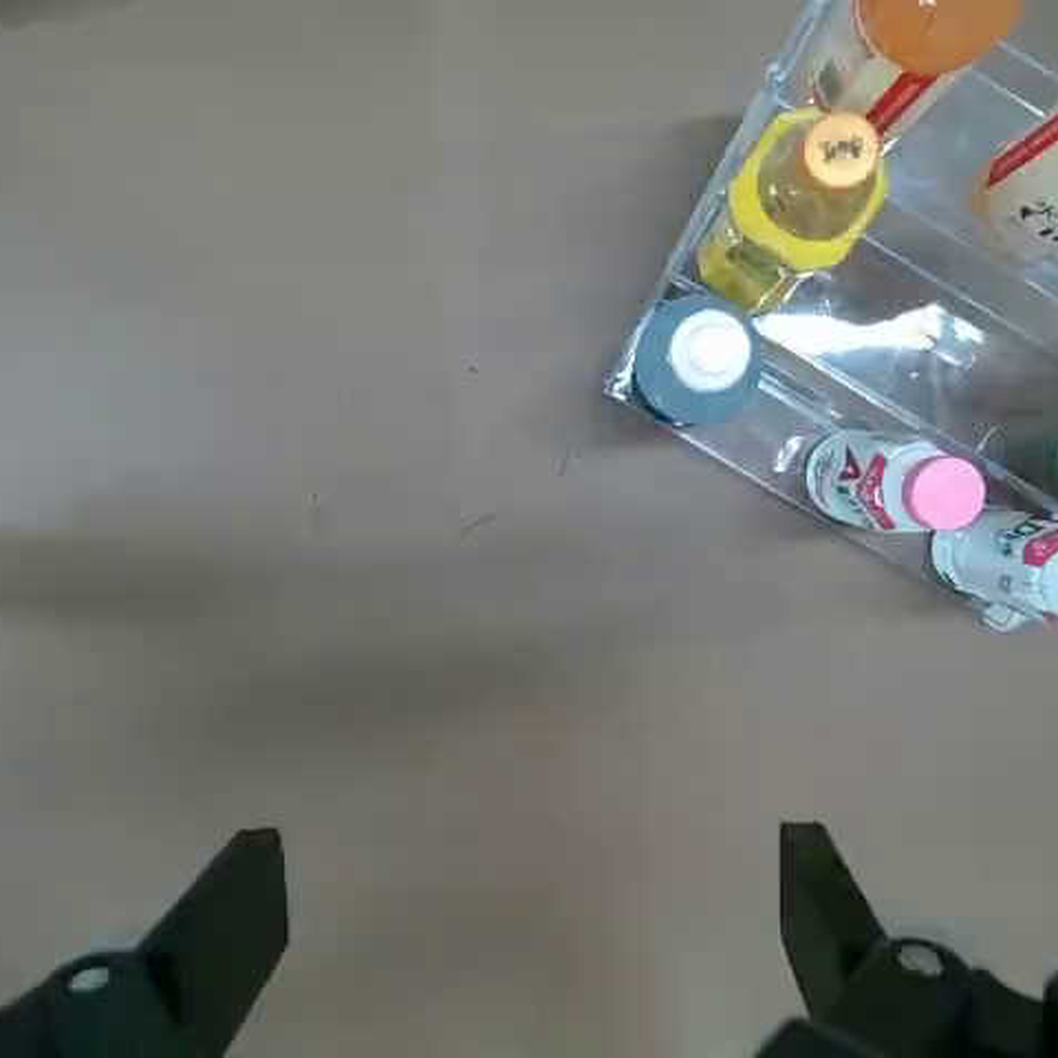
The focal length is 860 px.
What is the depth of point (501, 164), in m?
0.622
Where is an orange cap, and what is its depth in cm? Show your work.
Pixel: (840, 142)
Opposite edges: (803, 150), (878, 150)
Span in the image = 878 - 803 = 75 px
Physical span ≈ 2.8 cm
Depth = focal length × physical span / span in the image = 860 × 2.8 / 75 = 32.1 cm
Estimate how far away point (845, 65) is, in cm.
36.3
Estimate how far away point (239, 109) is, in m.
0.622
